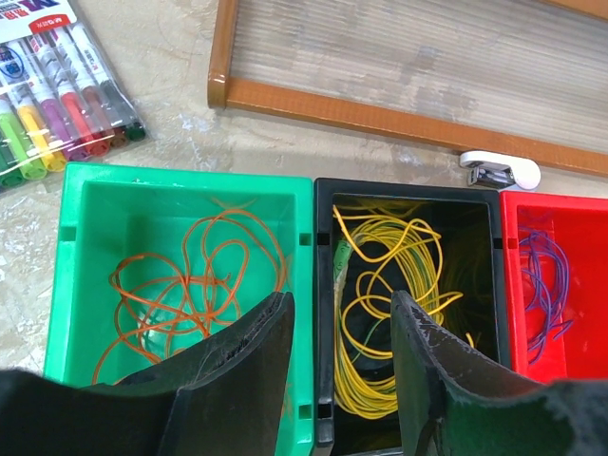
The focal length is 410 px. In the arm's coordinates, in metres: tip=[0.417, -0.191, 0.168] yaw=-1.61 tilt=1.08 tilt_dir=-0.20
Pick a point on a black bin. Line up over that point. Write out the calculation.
Black bin: at (461, 213)
Where the gripper would land: (306, 308)
Offset right in the image ≈ 0.102 m
Offset up in the image ≈ 0.064 m
Image right, in the arm's axes = (cos(yaw), sin(yaw)) = (cos(-1.61), sin(-1.61)) = (-0.039, -0.999)
Image up, in the arm's axes = (-sin(yaw), cos(yaw)) = (0.999, -0.039)
Move = offset right × image right + offset up × image up = 0.102 × (-0.039, -0.999) + 0.064 × (0.999, -0.039) = (0.060, -0.104) m
Goal = tip + move = (0.417, -0.191) + (0.060, -0.104) = (0.477, -0.295) m
Length of the move = √(0.060² + (-0.104)²) = 0.120 m
Lined up before the move (within 0.02 m)? 0.120 ≥ 0.02, so no
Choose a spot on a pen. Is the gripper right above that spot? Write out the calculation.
Pen: at (22, 142)
Where the gripper would land: (306, 308)
Offset right in the image ≈ -0.170 m
Offset up in the image ≈ 0.098 m
Image right, in the arm's axes = (cos(yaw), sin(yaw)) = (cos(-1.61), sin(-1.61)) = (-0.039, -0.999)
Image up, in the arm's axes = (-sin(yaw), cos(yaw)) = (0.999, -0.039)
Move = offset right × image right + offset up × image up = -0.170 × (-0.039, -0.999) + 0.098 × (0.999, -0.039) = (0.105, 0.166) m
Goal = tip + move = (0.417, -0.191) + (0.105, 0.166) = (0.522, -0.025) m
Length of the move = √(0.105² + 0.166²) = 0.196 m
Lined up (within 0.02 m)? 0.196 ≥ 0.02, so no
